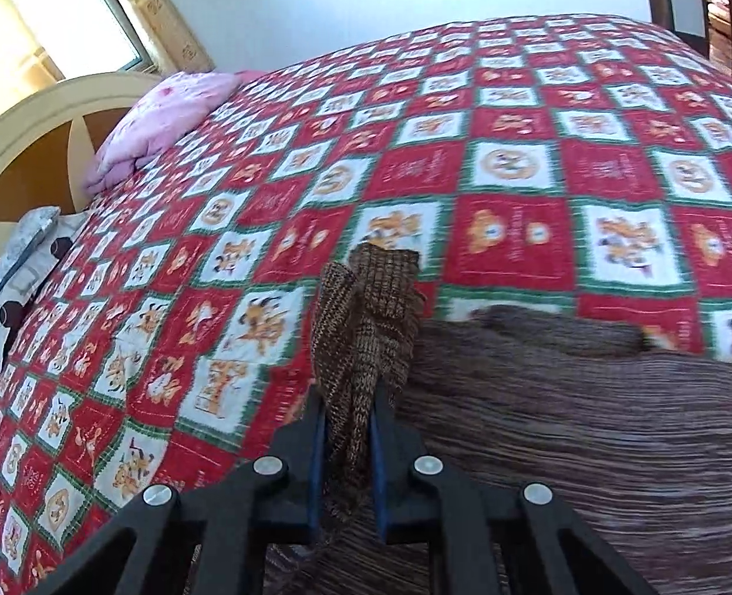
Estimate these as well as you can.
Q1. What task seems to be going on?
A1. A gripper seems to be picking up or folding a dark knitted garment.

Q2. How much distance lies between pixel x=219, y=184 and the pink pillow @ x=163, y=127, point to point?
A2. 656 mm

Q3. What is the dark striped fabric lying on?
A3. It is lying on a bed with a red, white and green patterned cover.

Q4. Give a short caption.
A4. Gripper holding dark knit fabric over a bed

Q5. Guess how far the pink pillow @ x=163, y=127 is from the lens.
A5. 915 mm

